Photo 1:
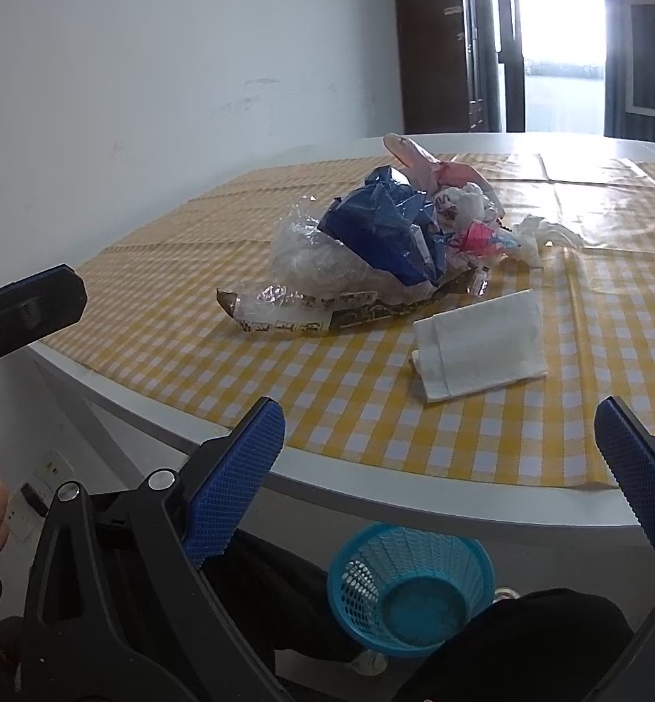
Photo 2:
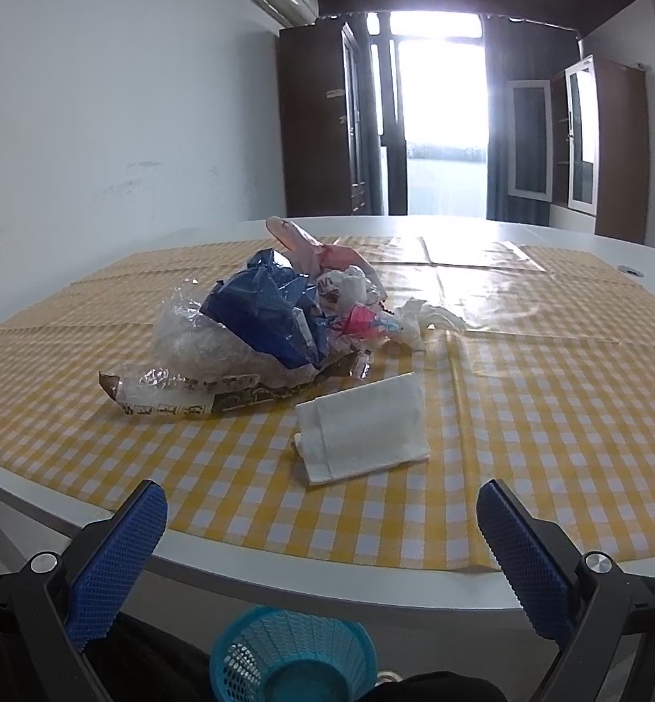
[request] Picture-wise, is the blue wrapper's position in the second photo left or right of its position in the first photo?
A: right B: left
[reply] B: left
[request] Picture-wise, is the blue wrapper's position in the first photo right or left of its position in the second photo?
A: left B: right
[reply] B: right
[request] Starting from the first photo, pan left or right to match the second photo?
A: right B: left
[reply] A: right
